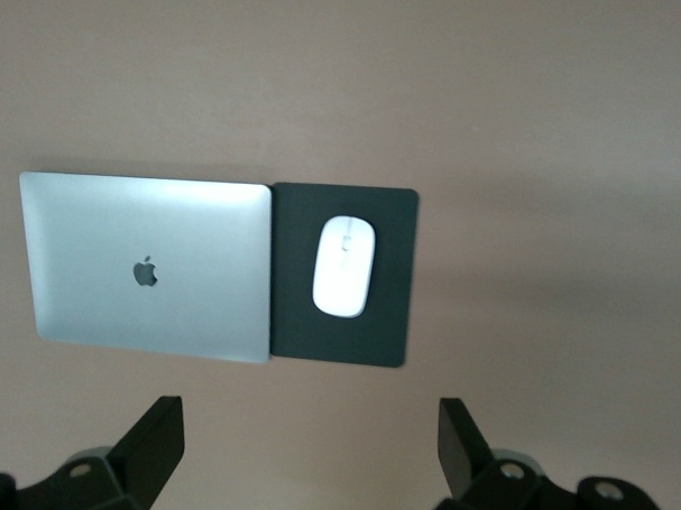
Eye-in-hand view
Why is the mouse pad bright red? It isn't red; the mouse pad is a dark, nearly black colour.
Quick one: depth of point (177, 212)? That's 19.2 inches.
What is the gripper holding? Nothing; its jaws are open and empty.
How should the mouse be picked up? Grip it gently across its narrow sides and lift it straight up.
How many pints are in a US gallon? There are 8 US pints in a US gallon.
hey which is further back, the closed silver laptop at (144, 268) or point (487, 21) That would be the closed silver laptop at (144, 268).
